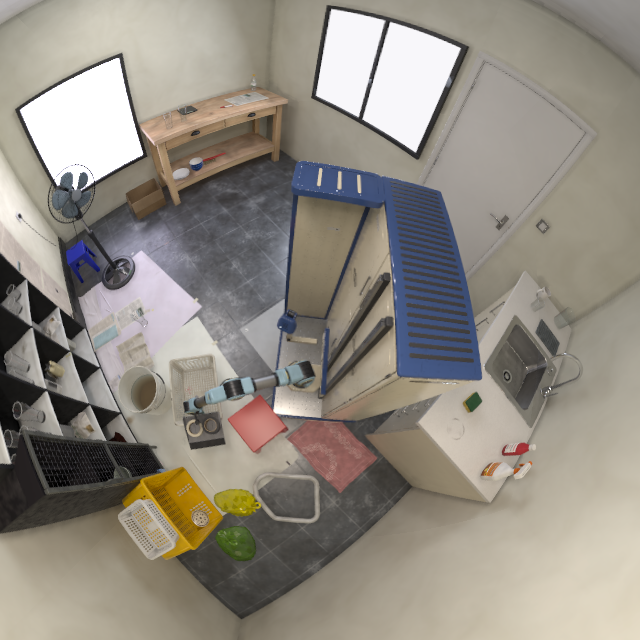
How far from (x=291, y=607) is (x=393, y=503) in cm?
108.1

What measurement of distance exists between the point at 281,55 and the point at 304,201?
2.690 meters

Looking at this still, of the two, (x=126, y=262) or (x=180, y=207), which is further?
(x=180, y=207)

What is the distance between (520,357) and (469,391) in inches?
27.97

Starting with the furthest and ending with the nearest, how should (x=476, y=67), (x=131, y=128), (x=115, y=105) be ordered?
1. (x=131, y=128)
2. (x=115, y=105)
3. (x=476, y=67)

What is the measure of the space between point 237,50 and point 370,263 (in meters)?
3.047

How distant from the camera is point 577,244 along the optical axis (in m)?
1.289

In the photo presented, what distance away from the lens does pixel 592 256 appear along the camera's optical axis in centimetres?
122.4

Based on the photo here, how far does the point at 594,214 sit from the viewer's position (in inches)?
42.28

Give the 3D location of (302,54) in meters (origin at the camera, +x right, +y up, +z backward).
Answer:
(-0.180, 2.730, -1.937)

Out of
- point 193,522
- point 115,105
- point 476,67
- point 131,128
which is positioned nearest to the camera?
point 476,67

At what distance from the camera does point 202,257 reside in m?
2.378

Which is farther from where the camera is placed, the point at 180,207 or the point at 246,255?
the point at 180,207

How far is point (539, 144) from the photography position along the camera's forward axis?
1139mm

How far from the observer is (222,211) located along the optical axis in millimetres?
2646

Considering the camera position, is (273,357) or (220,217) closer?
(273,357)

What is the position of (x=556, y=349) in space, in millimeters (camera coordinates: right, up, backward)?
(1630, -203, -1428)

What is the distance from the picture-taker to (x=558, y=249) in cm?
144.0

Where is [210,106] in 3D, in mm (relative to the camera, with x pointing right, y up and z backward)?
(-1145, 2232, -2155)

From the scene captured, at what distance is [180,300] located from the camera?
85.42 inches

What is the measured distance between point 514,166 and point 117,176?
3.721 meters

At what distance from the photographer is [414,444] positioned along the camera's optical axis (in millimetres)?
1303

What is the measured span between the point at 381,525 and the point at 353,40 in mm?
3841
